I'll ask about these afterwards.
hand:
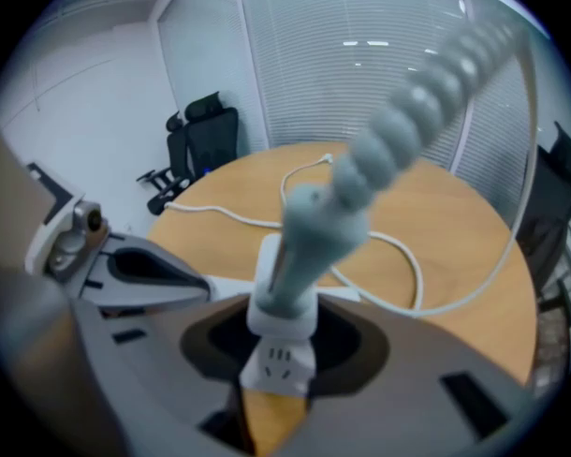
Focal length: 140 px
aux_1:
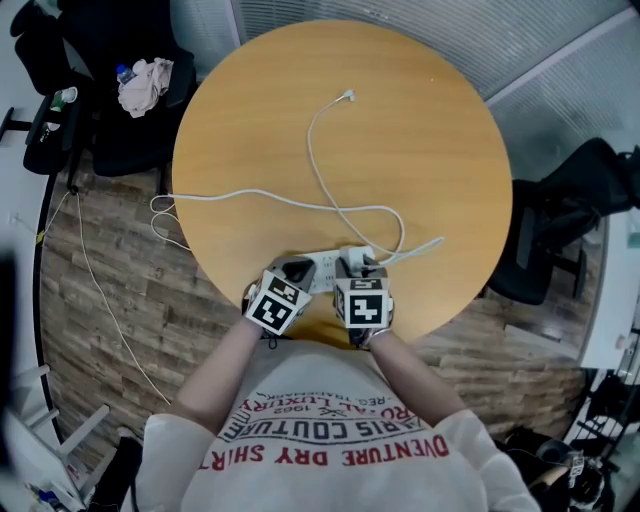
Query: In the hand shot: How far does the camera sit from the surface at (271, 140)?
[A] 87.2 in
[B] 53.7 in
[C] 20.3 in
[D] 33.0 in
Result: D
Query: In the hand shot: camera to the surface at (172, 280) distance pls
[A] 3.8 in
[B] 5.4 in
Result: A
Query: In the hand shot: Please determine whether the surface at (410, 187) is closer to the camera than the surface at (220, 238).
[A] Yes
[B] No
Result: B
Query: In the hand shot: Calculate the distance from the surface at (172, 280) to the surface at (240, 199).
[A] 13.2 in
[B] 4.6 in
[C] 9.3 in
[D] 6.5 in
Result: C
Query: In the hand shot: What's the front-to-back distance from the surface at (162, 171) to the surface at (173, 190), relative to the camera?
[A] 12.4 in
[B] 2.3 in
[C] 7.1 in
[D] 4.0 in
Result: C
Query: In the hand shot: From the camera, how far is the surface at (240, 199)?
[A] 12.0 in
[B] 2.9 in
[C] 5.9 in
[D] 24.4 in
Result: A
